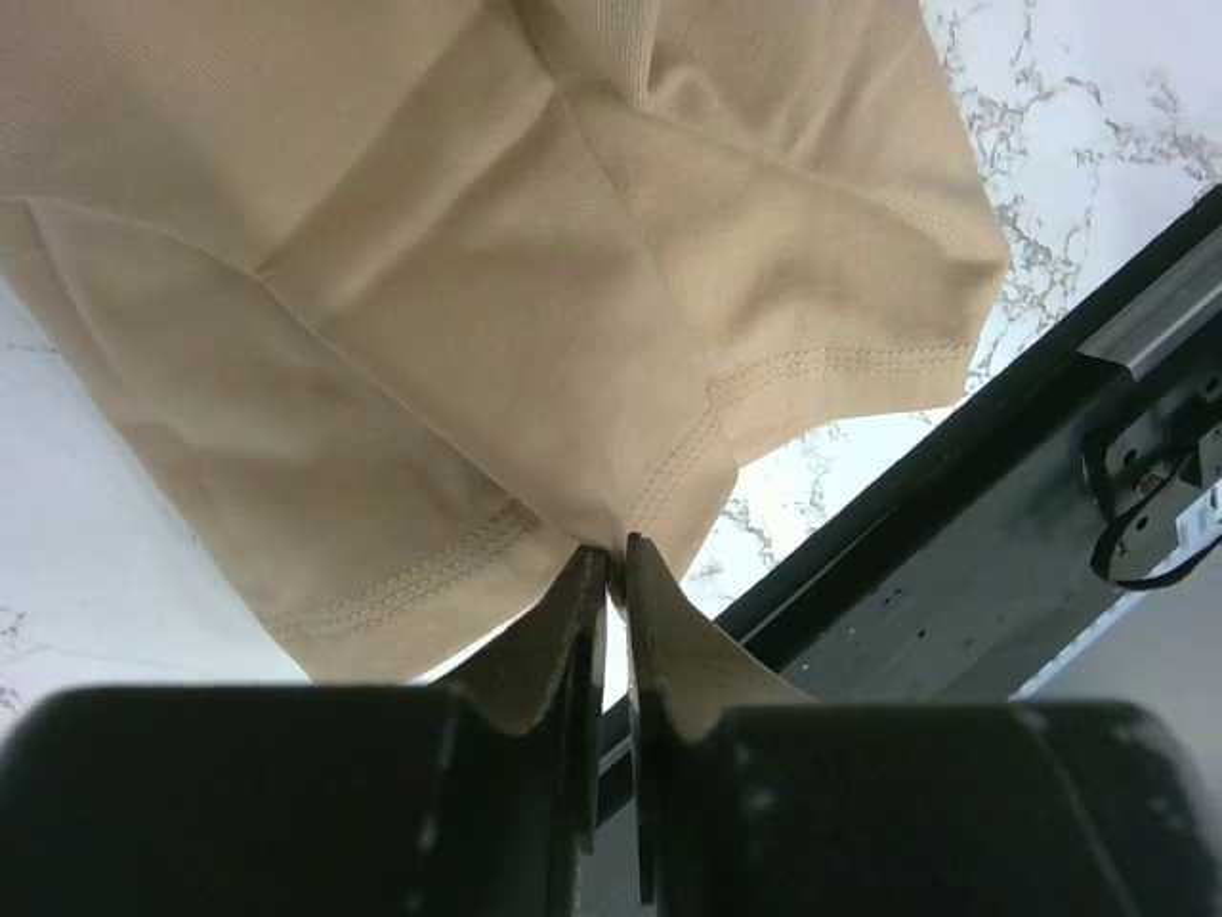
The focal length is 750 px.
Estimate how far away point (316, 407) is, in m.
0.144
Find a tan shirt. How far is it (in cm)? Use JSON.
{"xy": [443, 291], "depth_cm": 13.5}
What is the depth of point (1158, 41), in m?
0.200
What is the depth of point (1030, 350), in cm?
24.0
